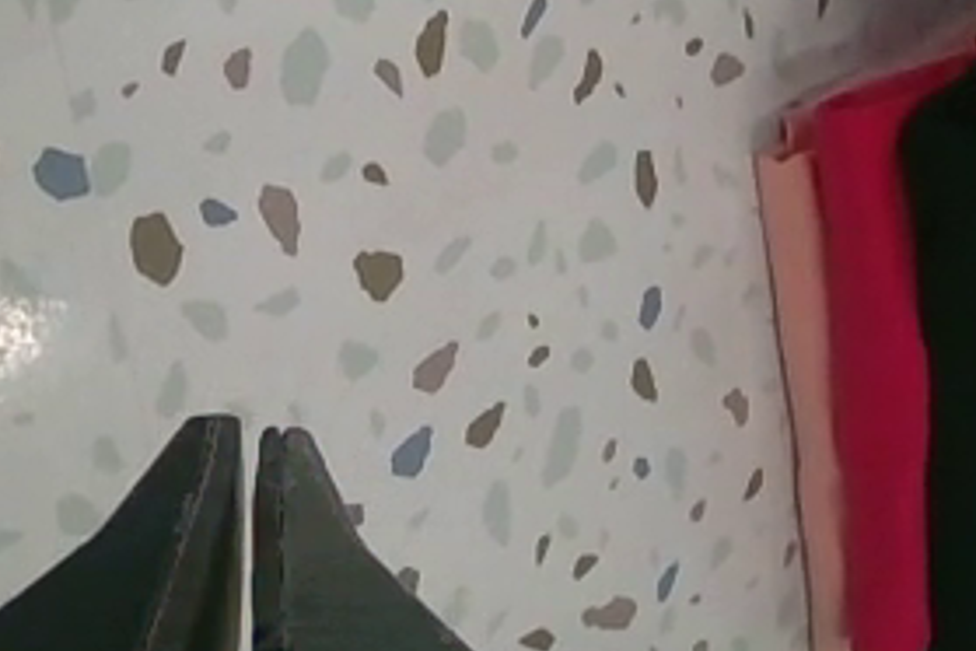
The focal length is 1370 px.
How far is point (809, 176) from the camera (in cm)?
50.6
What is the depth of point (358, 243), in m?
0.385
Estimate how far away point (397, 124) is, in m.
0.392
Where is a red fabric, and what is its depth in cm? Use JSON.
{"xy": [879, 372], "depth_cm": 50.1}
